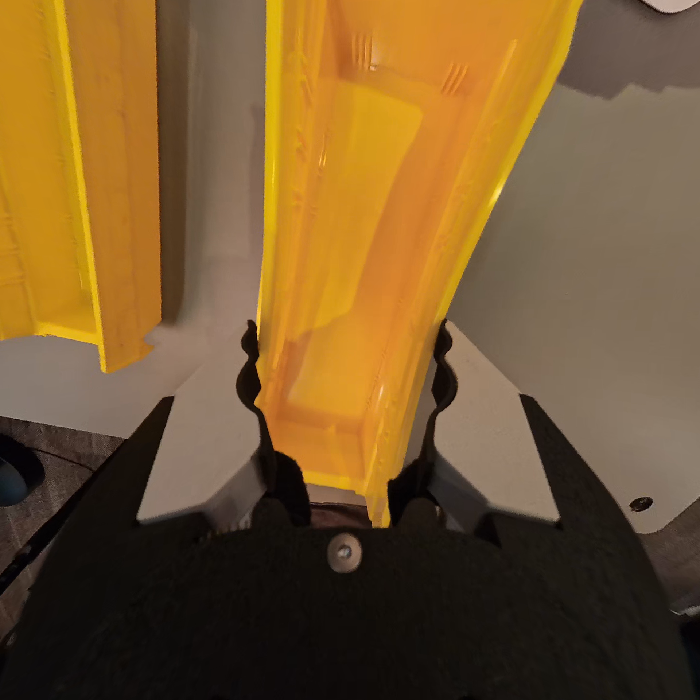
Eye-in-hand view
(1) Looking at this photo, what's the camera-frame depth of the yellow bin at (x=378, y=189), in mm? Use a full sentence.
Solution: The distance from the camera to the yellow bin at (x=378, y=189) is 207 mm.
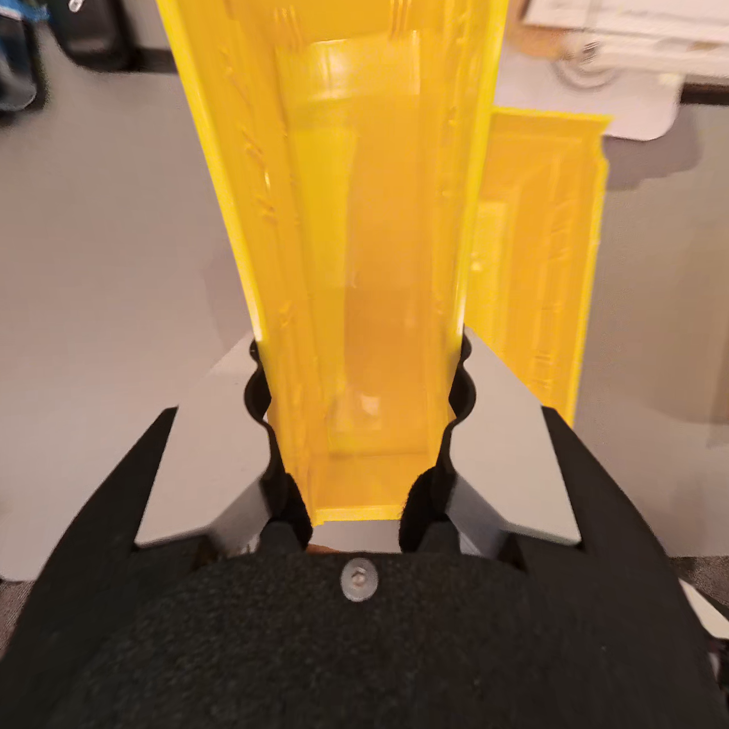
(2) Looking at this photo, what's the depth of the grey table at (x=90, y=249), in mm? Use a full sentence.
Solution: The distance from the camera to the grey table at (x=90, y=249) is 344 mm.
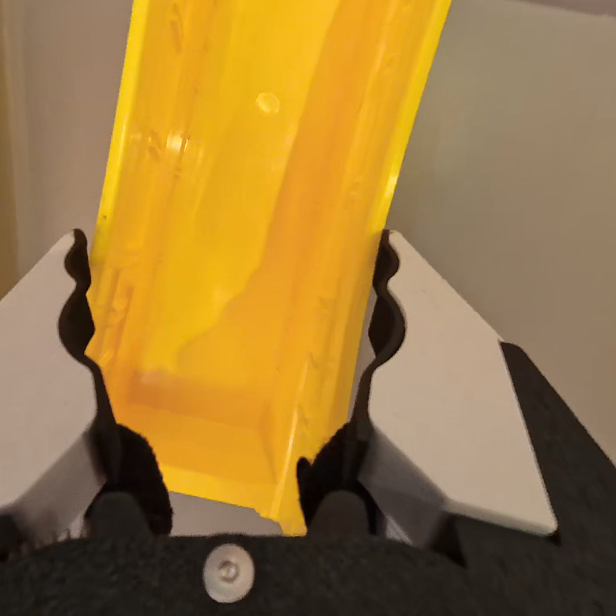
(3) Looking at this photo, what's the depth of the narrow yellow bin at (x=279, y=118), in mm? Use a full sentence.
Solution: The distance from the camera to the narrow yellow bin at (x=279, y=118) is 230 mm.
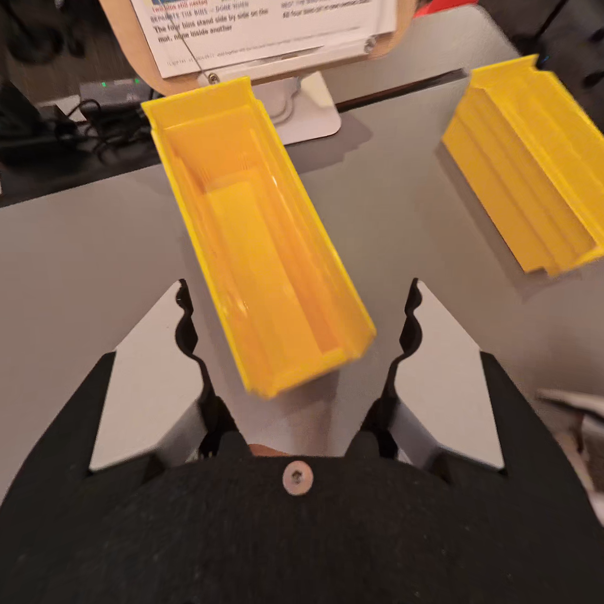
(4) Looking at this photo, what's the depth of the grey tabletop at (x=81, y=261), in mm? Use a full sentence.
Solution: The distance from the camera to the grey tabletop at (x=81, y=261) is 354 mm.
